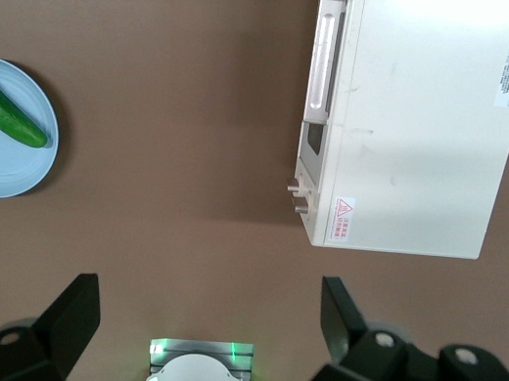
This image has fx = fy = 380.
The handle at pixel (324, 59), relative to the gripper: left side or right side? right
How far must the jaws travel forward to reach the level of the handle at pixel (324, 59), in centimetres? 26.1 cm
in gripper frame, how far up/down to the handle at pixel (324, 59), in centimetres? up by 11.4 cm
